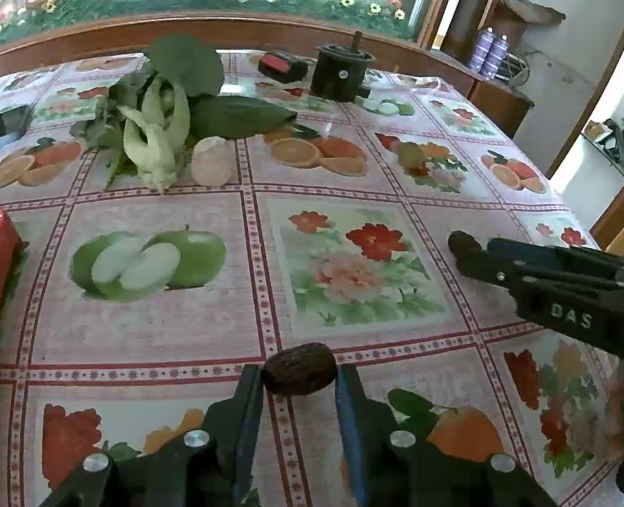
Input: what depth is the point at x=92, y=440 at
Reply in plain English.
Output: The range from the camera to the point at x=92, y=440 is 9.7 cm.
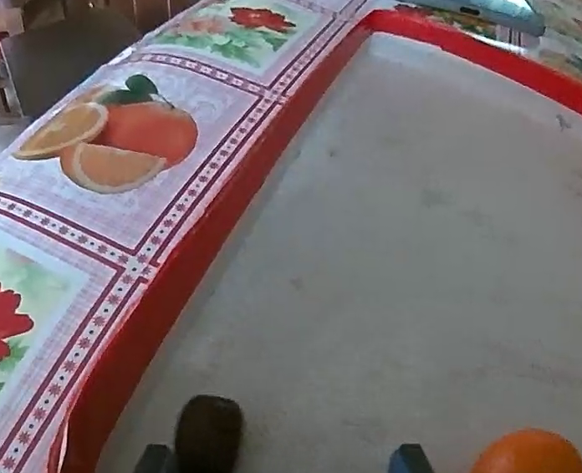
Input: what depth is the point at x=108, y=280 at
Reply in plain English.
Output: The range from the camera to the point at x=108, y=280 is 17.3 cm.
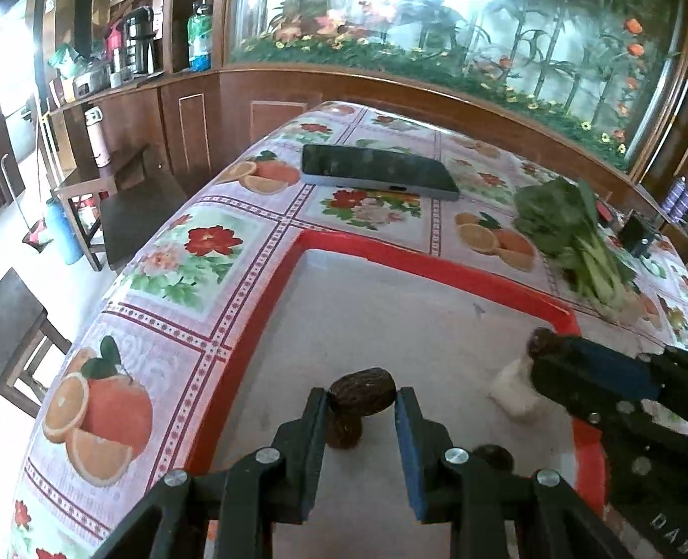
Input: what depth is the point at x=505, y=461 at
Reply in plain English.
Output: The range from the camera to the point at x=505, y=461 is 11.3 cm.
